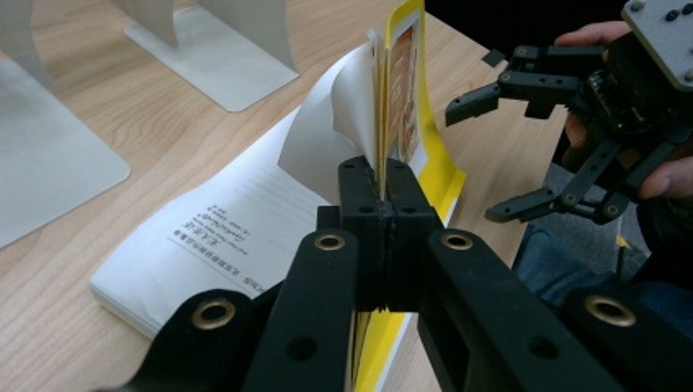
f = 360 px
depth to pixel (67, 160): 22.2 cm
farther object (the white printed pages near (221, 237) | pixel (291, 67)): pixel (291, 67)
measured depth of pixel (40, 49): 26.6 cm
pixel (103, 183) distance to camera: 22.0 cm
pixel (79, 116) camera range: 24.4 cm
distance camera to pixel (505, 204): 22.1 cm
